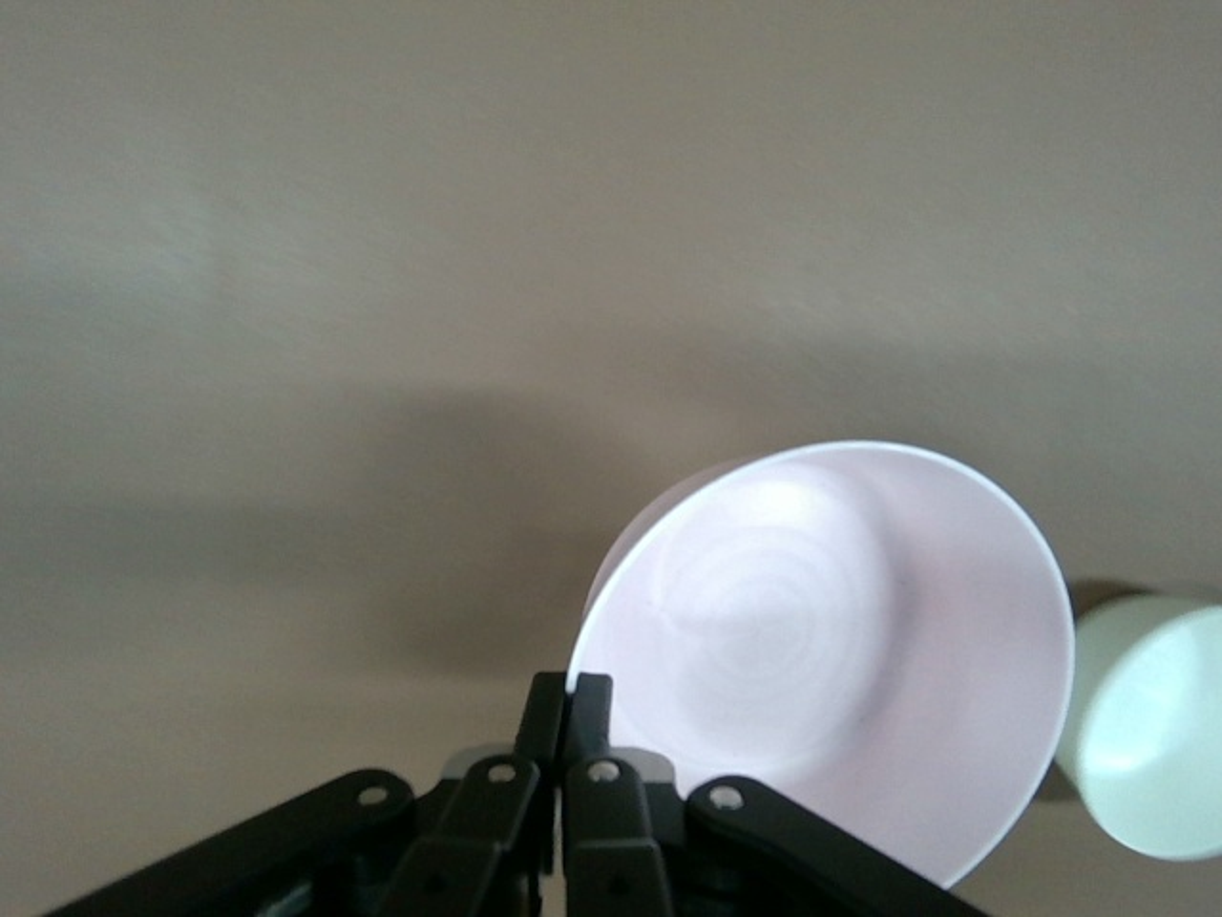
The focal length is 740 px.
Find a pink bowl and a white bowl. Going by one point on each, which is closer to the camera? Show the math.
Pink bowl: at (841, 652), depth ≈ 20.0 cm
White bowl: at (1146, 726), depth ≈ 31.8 cm
Compare the depths: 20.0 < 31.8
Closer: pink bowl
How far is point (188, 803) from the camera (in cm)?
30.9
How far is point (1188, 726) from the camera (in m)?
0.322
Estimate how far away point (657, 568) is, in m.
0.189
